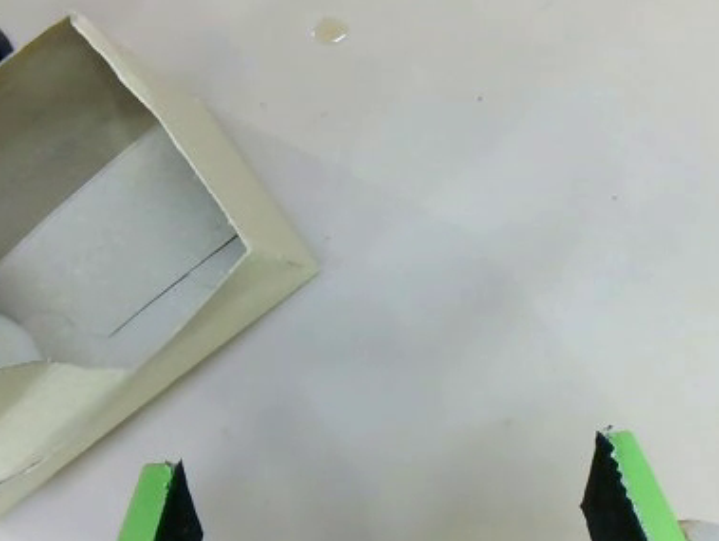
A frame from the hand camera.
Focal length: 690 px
Let me know the depth of the cardboard carrier seen at column 65, row 238.
A. 26.1 centimetres
B. 15.1 centimetres
A.
For this image, determine the depth of the point at column 626, row 393.
A. 16.3 centimetres
B. 22.9 centimetres
B.
i need the depth for the point at column 310, row 376
A. 212.3 centimetres
B. 24.4 centimetres
C. 103.3 centimetres
D. 50.2 centimetres
B.
How far does the point at column 33, row 492 lie from the point of view of this shot?
A. 8.0 centimetres
B. 14.2 centimetres
C. 4.5 centimetres
D. 25.1 centimetres
D.
How far does the cardboard carrier seen at column 65, row 238 sit from the point at column 626, row 393?
A. 22.3 centimetres
B. 101.6 centimetres
C. 47.6 centimetres
A.
For this image, is the point at column 384, row 198 less than 50 centimetres away from the camera?
A. Yes
B. No
A.
Depth to the point at column 266, row 371, please.
A. 24.6 centimetres
B. 36.5 centimetres
A.
